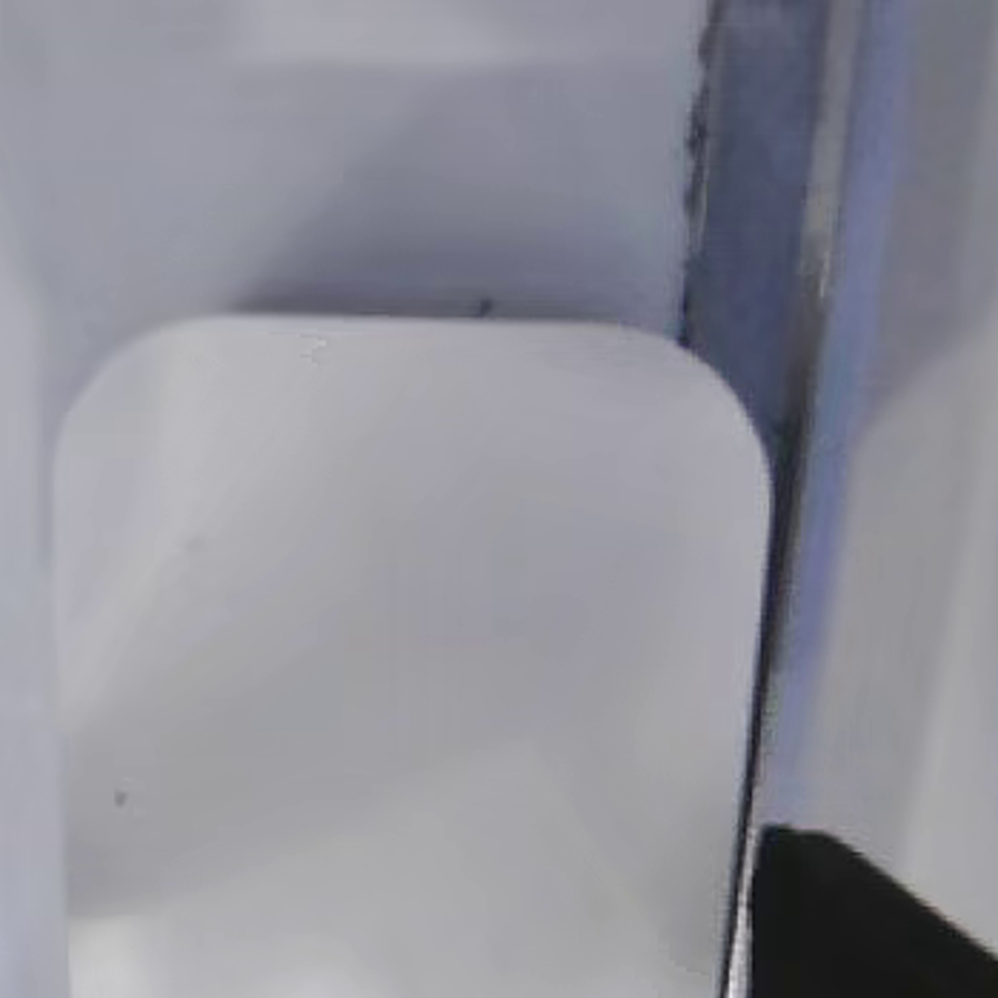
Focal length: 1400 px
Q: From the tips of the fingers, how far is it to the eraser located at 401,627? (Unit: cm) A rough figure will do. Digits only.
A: 3
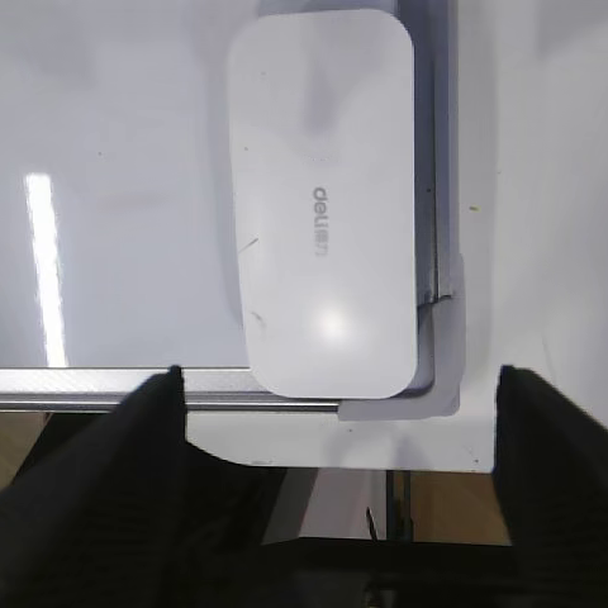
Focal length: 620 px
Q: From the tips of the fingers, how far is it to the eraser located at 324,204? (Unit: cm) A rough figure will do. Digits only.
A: 10
